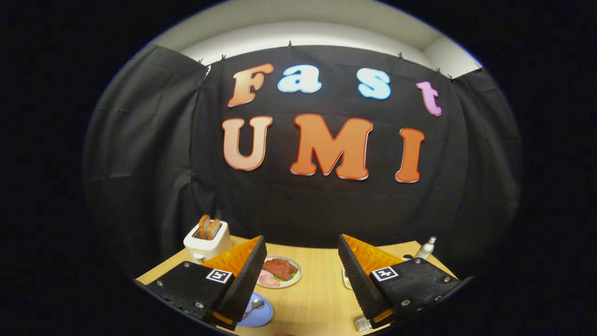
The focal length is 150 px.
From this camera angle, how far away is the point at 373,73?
58.0 centimetres

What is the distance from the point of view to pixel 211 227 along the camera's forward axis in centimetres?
41.5

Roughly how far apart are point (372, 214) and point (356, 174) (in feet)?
0.835

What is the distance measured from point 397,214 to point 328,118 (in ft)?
2.150

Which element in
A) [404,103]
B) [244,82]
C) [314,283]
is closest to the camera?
[314,283]

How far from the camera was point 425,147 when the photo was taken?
591mm

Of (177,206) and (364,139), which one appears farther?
(177,206)

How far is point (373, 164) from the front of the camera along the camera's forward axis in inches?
25.59

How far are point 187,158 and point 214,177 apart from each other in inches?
9.95

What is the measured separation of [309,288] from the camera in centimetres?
35.9

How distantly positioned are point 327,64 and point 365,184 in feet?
2.480

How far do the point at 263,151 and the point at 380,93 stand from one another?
0.686 metres

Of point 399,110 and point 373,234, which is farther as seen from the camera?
point 373,234

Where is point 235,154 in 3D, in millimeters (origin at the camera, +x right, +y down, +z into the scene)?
(-361, -124, 763)

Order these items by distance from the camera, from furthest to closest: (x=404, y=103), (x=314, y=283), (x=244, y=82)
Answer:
(x=244, y=82) > (x=404, y=103) > (x=314, y=283)

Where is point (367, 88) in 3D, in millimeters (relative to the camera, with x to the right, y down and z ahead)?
(322, -491, 600)

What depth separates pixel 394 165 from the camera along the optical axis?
2.081ft

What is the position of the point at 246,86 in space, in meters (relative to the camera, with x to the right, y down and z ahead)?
(-0.322, -0.574, 0.688)

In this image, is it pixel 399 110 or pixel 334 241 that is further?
pixel 334 241

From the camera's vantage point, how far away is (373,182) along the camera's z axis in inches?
26.12

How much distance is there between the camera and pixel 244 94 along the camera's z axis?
697 mm

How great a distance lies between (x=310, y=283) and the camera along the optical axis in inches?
15.15

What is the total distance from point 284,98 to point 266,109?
11.3cm
